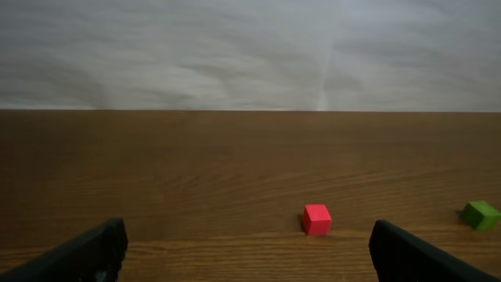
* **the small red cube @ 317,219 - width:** 34 millimetres.
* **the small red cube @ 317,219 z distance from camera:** 303 millimetres.
